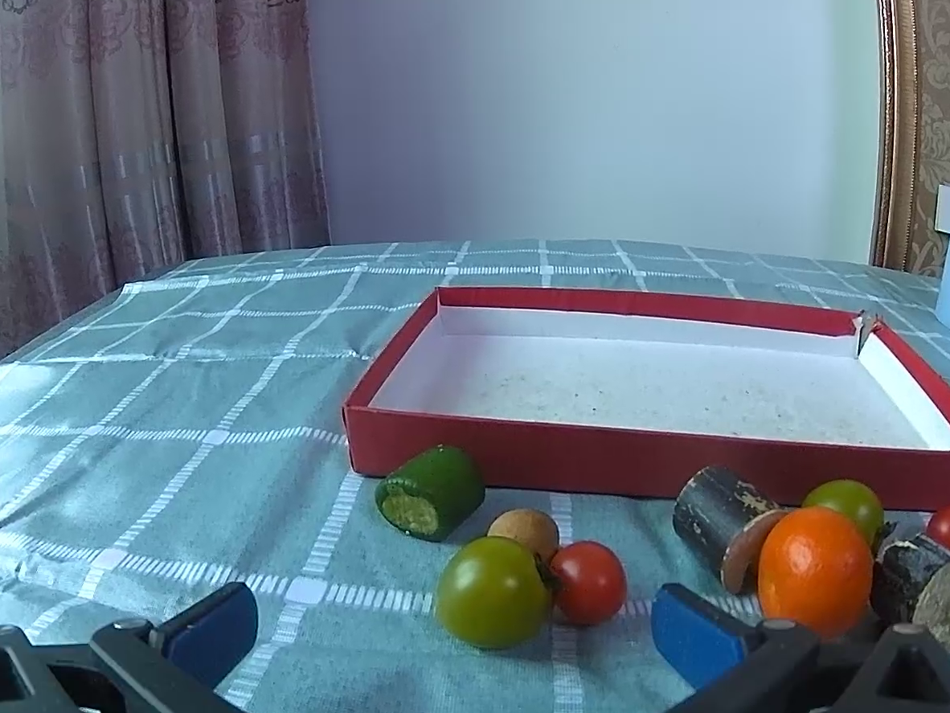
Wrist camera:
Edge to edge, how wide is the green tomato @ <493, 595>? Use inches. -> about 1.3 inches
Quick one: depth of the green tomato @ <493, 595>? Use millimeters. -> about 168 millimeters
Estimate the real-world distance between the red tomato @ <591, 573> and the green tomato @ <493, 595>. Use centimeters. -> about 3.3 centimeters
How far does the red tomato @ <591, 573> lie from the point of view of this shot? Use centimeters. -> about 17.8 centimeters
